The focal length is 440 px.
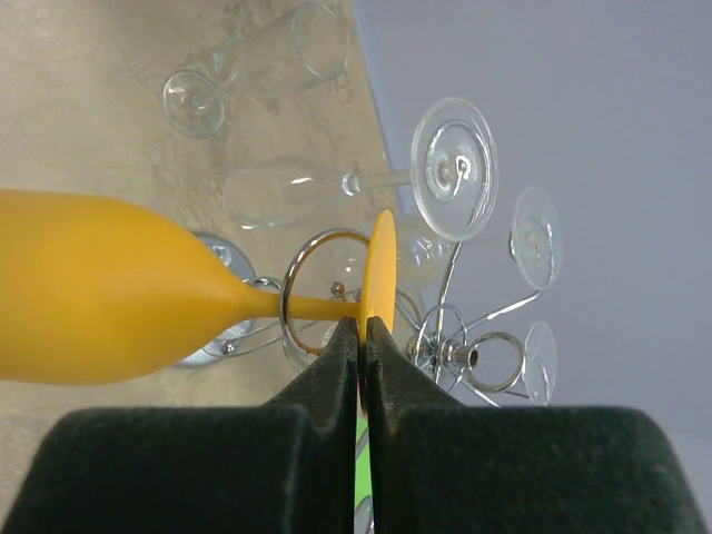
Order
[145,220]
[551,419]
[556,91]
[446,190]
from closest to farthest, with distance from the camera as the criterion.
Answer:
[551,419] → [145,220] → [446,190] → [556,91]

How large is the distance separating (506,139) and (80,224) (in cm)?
54.8

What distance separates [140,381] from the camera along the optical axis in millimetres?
441

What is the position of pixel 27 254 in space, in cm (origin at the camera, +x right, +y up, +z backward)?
(-11.2, 0.6, -14.3)

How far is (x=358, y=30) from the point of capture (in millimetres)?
634

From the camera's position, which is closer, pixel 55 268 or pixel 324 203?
pixel 55 268

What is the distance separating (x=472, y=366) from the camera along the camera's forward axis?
0.792 ft

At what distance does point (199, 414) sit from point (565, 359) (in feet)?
2.385

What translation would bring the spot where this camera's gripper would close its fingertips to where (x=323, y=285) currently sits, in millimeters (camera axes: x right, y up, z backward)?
(-55, -2, -461)

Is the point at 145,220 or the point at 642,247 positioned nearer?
the point at 145,220

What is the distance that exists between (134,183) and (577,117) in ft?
1.649

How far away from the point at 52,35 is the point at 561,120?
53.7 cm

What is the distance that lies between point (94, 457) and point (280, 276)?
53.3cm

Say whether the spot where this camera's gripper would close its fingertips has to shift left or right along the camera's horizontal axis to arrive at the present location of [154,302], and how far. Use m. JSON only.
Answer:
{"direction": "left", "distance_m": 0.072}

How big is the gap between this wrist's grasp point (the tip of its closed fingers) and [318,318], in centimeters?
2.0

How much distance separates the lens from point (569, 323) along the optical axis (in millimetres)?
643

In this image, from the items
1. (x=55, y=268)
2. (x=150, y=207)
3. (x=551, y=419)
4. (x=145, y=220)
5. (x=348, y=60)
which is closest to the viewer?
(x=551, y=419)

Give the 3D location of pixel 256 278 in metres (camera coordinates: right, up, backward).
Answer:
(-0.126, -0.007, -0.515)

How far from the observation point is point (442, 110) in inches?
8.28

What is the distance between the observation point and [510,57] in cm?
53.9

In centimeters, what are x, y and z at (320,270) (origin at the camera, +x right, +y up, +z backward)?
(-5.9, 0.3, -60.5)

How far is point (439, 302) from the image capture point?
0.256 metres

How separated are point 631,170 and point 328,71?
0.386m

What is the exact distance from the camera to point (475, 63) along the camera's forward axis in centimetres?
56.7

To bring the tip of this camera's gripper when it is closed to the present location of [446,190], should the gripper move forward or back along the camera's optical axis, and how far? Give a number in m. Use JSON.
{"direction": "forward", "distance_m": 0.075}

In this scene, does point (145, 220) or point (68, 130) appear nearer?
point (145, 220)

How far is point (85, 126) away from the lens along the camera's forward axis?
0.394 m
